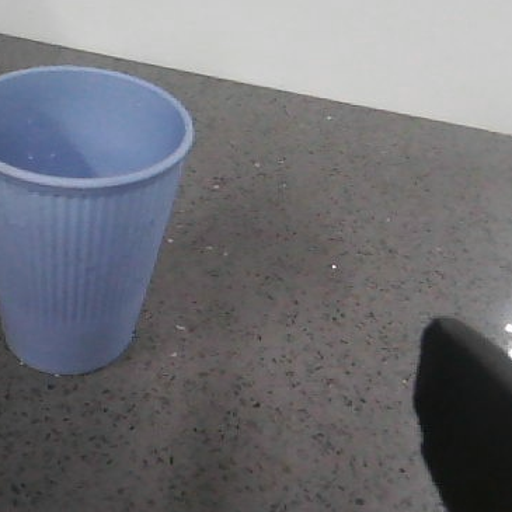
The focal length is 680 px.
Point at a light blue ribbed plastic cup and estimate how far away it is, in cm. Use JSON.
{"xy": [76, 150], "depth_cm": 27.7}
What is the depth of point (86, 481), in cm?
24.9
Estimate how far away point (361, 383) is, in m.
0.30
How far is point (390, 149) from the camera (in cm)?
47.5
